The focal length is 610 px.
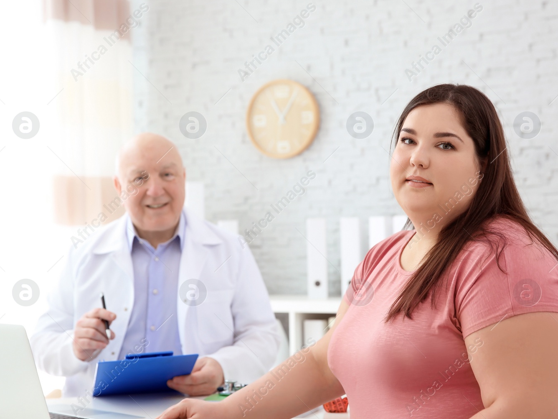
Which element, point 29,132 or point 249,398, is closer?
point 249,398

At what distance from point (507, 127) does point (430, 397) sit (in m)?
2.81

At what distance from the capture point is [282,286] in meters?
4.33

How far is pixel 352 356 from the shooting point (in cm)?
136

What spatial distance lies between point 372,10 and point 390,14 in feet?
0.41

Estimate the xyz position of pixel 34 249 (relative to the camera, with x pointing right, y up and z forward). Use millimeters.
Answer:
(-1416, -233, 3544)

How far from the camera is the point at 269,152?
434cm

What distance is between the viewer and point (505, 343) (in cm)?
108

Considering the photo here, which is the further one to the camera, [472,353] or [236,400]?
[236,400]

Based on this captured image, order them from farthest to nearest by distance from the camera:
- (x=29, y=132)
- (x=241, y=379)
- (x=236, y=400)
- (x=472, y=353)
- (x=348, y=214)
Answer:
(x=348, y=214), (x=29, y=132), (x=241, y=379), (x=236, y=400), (x=472, y=353)

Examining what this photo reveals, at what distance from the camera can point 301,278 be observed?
427 cm

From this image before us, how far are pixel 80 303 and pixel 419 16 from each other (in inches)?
110

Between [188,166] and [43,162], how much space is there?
3.96 ft

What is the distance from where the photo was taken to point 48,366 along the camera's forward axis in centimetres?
227

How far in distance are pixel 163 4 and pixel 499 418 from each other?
430 centimetres

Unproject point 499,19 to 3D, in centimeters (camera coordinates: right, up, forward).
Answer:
(134, 115, 372)

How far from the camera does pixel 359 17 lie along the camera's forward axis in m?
4.11

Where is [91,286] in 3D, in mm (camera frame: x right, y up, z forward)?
(-738, -302, 2412)

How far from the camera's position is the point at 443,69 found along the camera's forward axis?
12.7 ft

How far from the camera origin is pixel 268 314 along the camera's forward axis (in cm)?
249

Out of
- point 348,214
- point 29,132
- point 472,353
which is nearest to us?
point 472,353

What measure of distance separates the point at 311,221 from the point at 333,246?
1.14 ft

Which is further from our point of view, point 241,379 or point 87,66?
point 87,66
